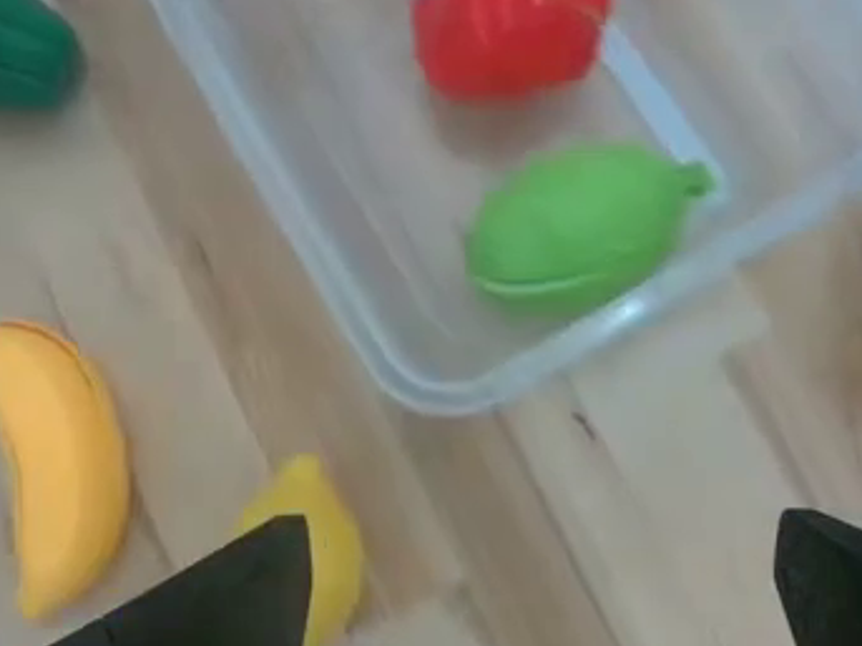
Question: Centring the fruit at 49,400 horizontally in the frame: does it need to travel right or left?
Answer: right

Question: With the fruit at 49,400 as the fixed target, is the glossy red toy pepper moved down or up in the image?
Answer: down

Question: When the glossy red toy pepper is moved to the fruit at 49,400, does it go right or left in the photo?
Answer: left

